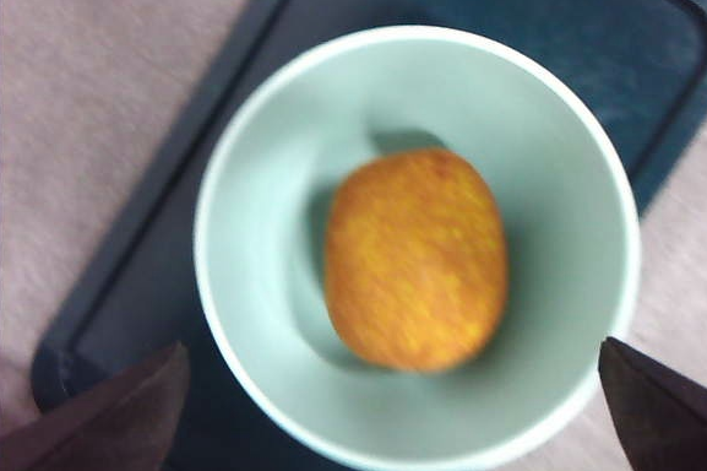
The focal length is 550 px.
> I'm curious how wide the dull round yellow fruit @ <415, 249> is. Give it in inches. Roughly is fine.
2 in
